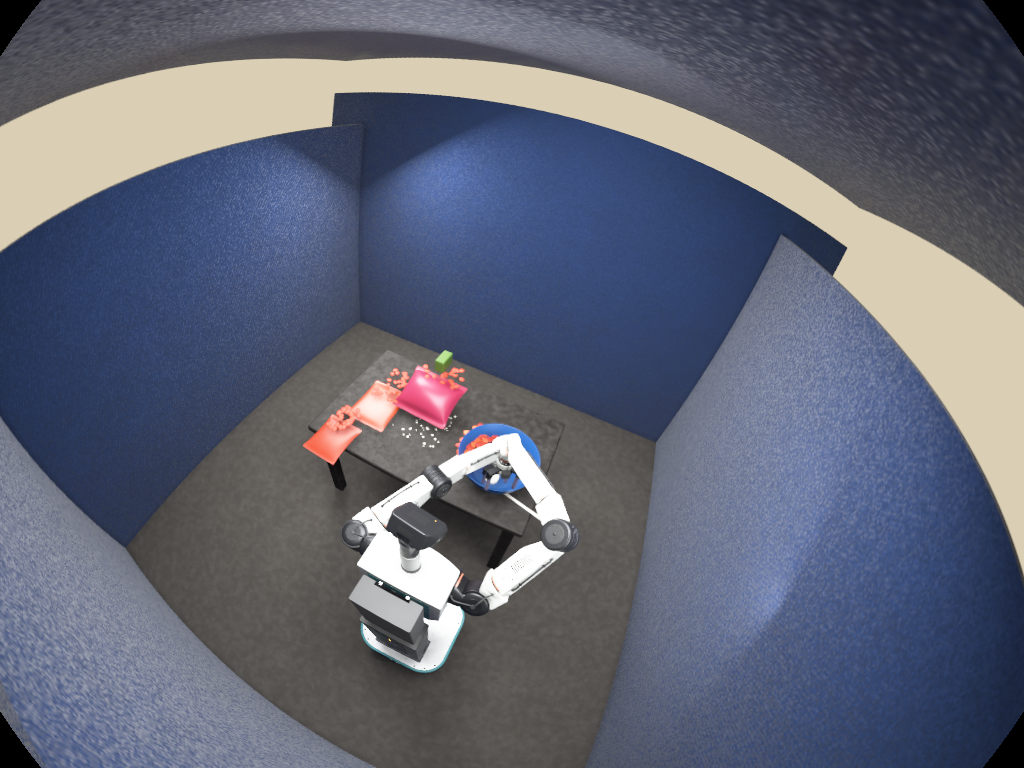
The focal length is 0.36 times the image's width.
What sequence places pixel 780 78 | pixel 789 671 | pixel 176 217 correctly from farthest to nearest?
1. pixel 176 217
2. pixel 789 671
3. pixel 780 78

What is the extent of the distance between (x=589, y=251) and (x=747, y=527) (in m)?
2.116

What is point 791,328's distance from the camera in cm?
158.0

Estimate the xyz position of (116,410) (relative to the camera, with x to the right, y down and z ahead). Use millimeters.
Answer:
(-2445, 164, 1303)

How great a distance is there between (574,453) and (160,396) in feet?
10.809

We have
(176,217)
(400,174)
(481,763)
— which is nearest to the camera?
(481,763)

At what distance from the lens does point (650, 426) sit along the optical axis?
3324mm

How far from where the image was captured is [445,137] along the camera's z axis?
7.762 ft

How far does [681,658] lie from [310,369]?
365.5cm

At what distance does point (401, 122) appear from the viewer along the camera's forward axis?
2.370 metres

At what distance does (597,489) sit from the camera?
113.27 inches

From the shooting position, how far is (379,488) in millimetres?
2483

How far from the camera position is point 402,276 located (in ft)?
10.842

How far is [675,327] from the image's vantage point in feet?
8.770

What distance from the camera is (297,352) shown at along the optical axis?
3020 mm

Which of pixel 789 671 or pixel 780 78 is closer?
pixel 780 78

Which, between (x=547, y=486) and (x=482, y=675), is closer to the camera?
(x=547, y=486)

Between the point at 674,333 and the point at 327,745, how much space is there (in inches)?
143.00

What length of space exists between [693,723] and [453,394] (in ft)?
6.896

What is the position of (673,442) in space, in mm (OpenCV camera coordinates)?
(1389, 503, 2916)

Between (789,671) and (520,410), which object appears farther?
(520,410)

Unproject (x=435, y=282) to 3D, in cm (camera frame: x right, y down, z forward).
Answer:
(-70.1, -93.0, 322.1)

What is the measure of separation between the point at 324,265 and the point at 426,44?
2090 millimetres
